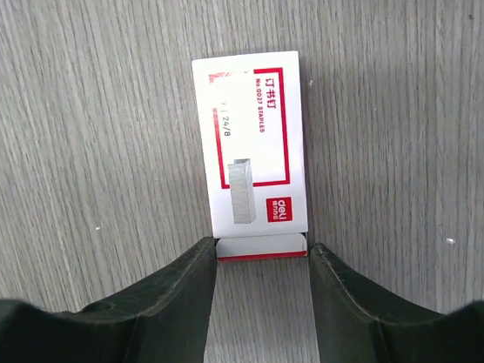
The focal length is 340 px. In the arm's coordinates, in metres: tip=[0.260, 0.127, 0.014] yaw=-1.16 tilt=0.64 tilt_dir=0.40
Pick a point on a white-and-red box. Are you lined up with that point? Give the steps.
White-and-red box: at (247, 92)
Where the gripper would land if lowered vertically: (261, 248)
Offset right in the picture ≈ -0.005 m
Offset up in the picture ≈ 0.064 m
Picture right, in the arm's axes = (cos(yaw), sin(yaw)) = (cos(-1.16), sin(-1.16)) = (0.399, -0.917)
Picture up, in the arm's axes = (-sin(yaw), cos(yaw)) = (0.917, 0.399)
Move = offset right · picture right + offset up · picture up = -0.005 · (0.399, -0.917) + 0.064 · (0.917, 0.399) = (0.057, 0.030) m
New position = tip + move = (0.260, 0.127) + (0.057, 0.030) = (0.317, 0.157) m
Distance to move = √(0.057² + 0.030²) = 0.064 m
Lined up (within 0.02 m)? 0.064 ≥ 0.02, so no
